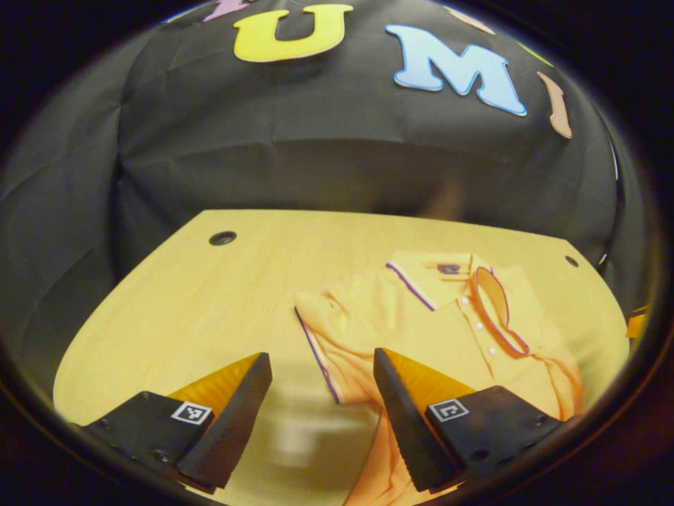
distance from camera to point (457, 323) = 22 centimeters
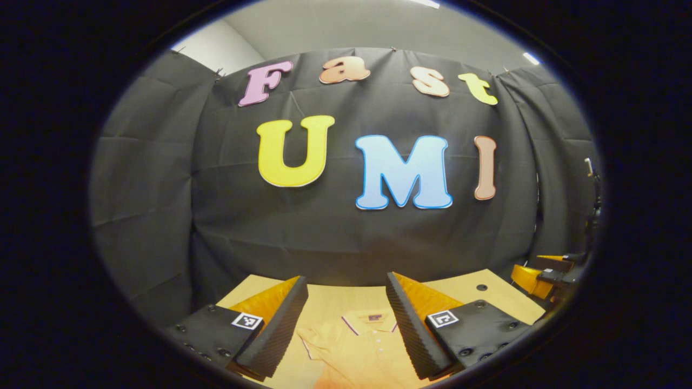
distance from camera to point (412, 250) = 64 centimeters
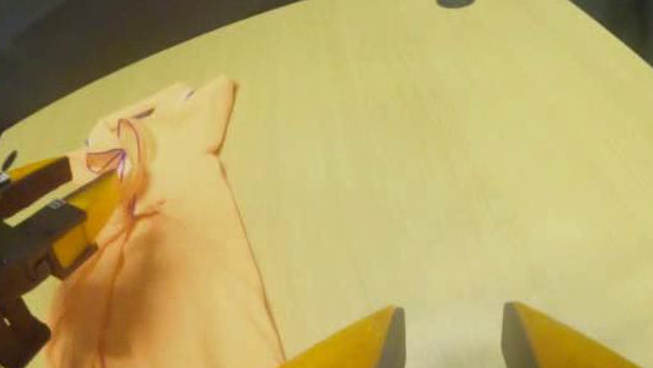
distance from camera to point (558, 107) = 30 centimeters
